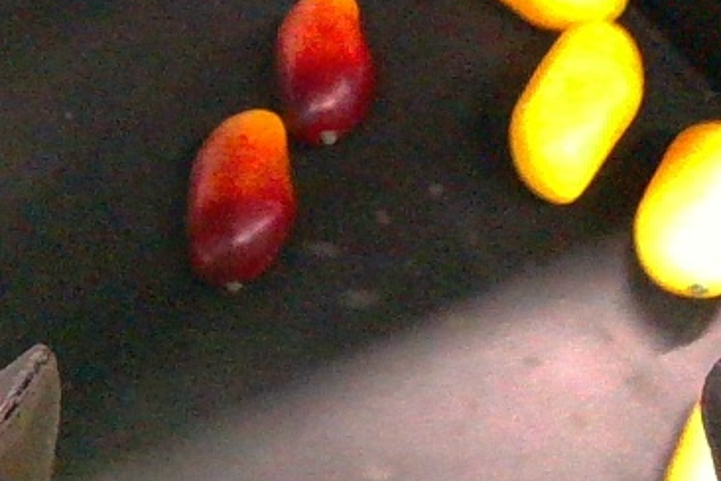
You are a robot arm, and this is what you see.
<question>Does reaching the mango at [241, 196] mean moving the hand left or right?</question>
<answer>left</answer>
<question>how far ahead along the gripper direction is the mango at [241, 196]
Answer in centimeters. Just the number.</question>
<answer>33.1</answer>
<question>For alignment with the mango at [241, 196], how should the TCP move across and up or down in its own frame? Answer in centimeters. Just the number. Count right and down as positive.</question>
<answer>[-5.3, 16.0]</answer>
